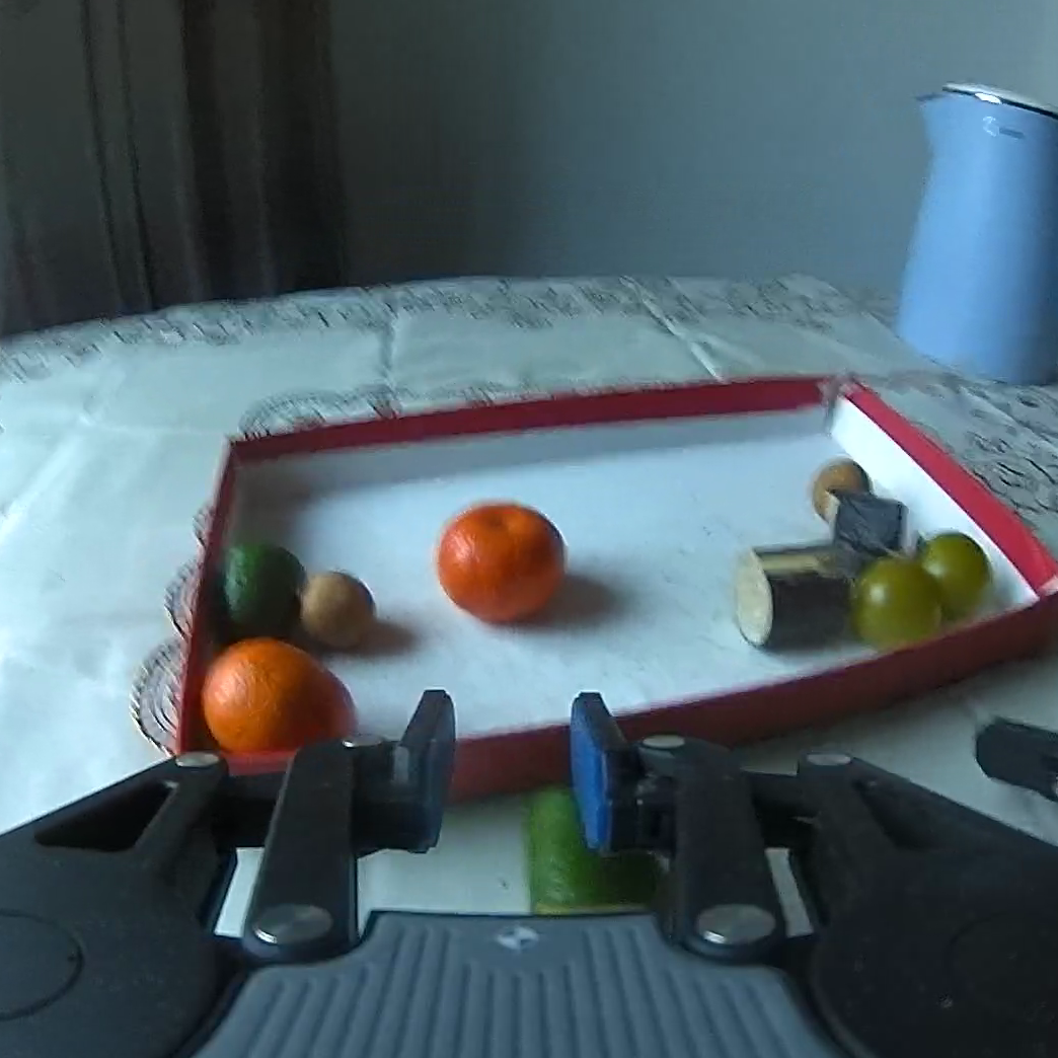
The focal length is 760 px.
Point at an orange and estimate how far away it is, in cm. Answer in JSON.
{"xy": [500, 555], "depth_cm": 25.1}
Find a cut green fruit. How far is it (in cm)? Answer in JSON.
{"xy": [263, 579], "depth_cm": 24.3}
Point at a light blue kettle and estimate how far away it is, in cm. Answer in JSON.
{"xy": [990, 300], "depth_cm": 47.6}
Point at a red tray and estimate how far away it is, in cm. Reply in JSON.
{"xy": [658, 482], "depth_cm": 34.6}
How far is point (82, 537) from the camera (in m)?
0.310
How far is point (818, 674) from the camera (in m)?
0.198
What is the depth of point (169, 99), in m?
0.788
